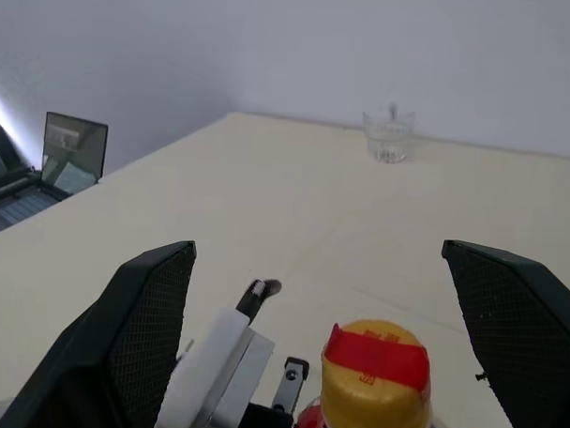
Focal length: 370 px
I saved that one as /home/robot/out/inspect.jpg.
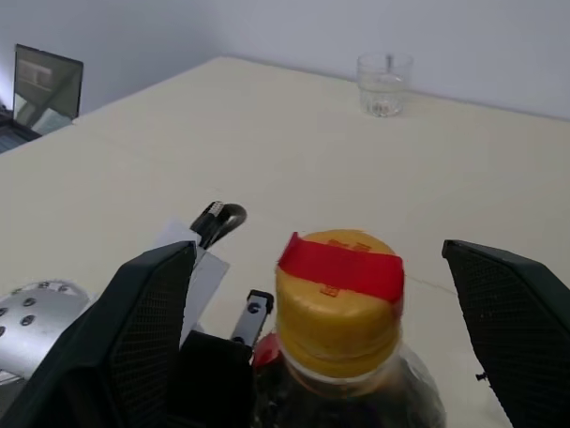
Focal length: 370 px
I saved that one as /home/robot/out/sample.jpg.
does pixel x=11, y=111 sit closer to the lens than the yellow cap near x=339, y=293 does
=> no
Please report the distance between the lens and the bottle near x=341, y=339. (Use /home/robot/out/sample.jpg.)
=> about 76 millimeters
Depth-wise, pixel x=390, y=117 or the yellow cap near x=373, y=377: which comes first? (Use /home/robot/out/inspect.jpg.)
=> the yellow cap near x=373, y=377
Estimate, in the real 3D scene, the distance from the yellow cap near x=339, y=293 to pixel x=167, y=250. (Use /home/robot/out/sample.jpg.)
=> about 42 millimeters
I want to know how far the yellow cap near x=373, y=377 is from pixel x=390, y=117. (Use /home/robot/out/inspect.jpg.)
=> about 570 millimeters
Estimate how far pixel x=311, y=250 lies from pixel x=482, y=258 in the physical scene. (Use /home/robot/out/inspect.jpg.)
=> about 368 millimeters
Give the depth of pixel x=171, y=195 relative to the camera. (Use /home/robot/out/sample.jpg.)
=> about 460 millimeters
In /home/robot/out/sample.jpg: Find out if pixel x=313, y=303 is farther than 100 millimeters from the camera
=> no
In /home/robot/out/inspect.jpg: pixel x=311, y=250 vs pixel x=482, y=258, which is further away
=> pixel x=311, y=250
